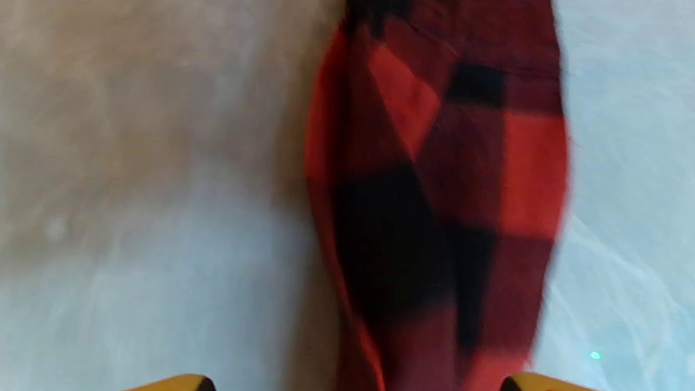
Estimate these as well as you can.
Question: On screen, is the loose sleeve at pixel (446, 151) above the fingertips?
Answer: Yes.

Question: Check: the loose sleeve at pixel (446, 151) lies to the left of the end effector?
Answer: No.

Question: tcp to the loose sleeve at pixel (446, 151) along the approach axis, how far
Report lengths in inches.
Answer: Still 2.5 inches.

